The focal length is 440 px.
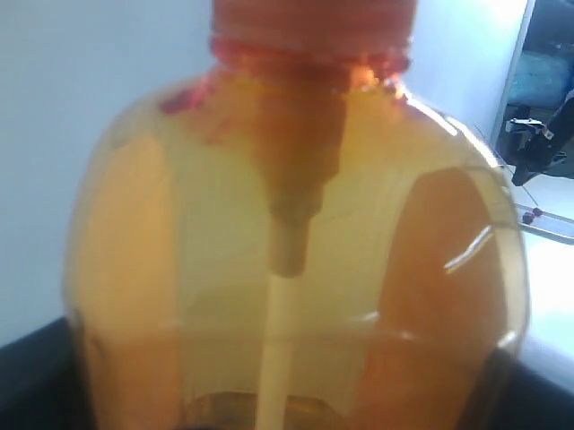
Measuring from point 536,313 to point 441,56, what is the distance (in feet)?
2.25

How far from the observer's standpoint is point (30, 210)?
44.1 cm

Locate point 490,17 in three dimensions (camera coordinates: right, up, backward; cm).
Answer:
(60.8, 52.8, -132.4)

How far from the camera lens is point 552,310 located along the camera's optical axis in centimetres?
73.8

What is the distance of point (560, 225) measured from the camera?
1.11 metres

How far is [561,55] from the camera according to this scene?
6.996ft

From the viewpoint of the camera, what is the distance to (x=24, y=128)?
367mm

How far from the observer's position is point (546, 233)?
1.06m

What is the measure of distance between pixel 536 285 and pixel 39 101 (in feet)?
2.75

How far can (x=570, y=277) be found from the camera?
857 millimetres

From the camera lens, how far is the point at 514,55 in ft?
5.30

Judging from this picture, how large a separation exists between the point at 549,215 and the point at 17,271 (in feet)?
3.97

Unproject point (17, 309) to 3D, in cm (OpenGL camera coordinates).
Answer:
(-30.0, -12.8, -50.0)

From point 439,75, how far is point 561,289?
2.015 ft

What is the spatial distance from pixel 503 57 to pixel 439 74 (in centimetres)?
54.6

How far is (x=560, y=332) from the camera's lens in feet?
2.23

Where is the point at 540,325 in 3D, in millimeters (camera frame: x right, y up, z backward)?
(399, -204, -697)

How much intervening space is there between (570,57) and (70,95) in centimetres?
247.5
